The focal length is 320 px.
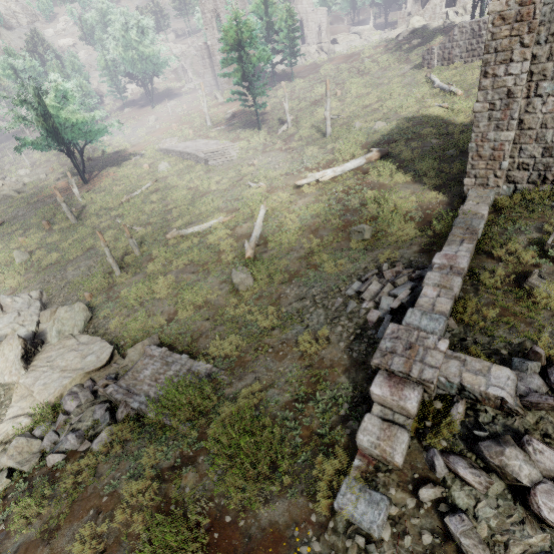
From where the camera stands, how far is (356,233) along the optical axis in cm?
1347

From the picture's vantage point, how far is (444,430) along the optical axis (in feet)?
18.8

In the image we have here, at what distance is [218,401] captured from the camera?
8427 millimetres

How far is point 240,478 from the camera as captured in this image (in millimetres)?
6411

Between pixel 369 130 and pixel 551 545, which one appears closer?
pixel 551 545

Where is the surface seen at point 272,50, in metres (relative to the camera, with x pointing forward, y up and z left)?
(41.82, 28.24, 0.39)

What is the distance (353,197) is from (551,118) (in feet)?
25.5

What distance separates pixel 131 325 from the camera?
12.5 m

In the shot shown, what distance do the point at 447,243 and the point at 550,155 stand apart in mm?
5499

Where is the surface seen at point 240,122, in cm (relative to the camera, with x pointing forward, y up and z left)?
(3679, 1703, 391)

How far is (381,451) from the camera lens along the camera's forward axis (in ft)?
18.3

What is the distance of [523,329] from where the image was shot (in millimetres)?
7100

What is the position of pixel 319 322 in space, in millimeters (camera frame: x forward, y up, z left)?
(9760, -1408, -1313)

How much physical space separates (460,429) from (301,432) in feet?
10.5

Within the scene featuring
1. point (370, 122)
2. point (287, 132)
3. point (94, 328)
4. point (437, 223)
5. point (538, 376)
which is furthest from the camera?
point (287, 132)

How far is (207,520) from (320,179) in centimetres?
1574

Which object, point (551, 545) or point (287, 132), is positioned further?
point (287, 132)

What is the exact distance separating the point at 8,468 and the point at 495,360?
41.6 feet

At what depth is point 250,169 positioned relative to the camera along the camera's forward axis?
80.8 feet

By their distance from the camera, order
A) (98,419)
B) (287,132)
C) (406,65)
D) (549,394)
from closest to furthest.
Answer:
(549,394)
(98,419)
(287,132)
(406,65)

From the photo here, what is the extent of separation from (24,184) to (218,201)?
36.1 m

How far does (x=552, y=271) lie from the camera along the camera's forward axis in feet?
27.2
